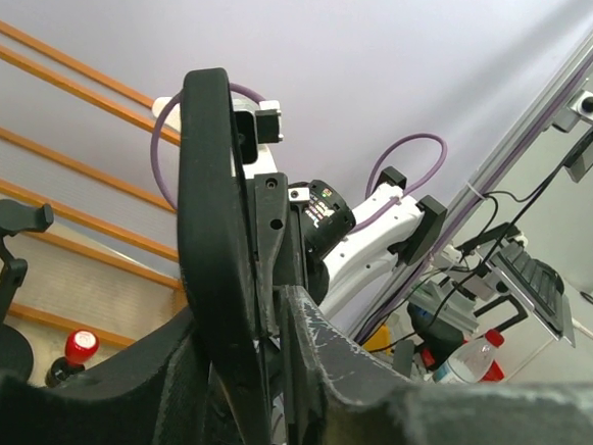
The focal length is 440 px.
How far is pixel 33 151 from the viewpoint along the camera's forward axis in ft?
1.948

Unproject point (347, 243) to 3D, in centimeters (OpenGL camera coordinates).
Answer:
(5.5, -2.3, -47.8)

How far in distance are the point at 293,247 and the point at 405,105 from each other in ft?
1.799

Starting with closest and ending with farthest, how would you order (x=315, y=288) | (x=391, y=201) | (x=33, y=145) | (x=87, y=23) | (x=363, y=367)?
(x=363, y=367), (x=315, y=288), (x=391, y=201), (x=33, y=145), (x=87, y=23)

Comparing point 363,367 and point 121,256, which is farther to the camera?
point 121,256

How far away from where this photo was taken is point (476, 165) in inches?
31.62

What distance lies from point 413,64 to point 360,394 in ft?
2.480

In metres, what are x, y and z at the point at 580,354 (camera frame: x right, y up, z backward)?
(1.354, -0.631, -2.135)

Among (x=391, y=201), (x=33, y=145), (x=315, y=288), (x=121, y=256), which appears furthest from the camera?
(x=121, y=256)

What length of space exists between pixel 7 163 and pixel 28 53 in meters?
0.148

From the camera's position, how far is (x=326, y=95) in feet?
2.404

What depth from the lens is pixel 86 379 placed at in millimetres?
71

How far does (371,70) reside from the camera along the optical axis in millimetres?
720

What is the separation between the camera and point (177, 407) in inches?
3.16

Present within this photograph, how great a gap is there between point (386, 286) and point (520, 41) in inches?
18.85

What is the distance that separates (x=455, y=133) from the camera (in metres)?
0.774

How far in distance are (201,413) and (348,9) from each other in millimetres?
692

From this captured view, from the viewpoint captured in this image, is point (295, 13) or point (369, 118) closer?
point (295, 13)

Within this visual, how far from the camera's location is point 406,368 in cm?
82.9

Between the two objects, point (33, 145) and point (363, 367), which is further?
point (33, 145)

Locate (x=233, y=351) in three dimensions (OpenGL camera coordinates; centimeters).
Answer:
(-1.5, -3.0, -10.3)

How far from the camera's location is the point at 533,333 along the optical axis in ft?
7.361

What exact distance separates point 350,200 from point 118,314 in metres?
0.444
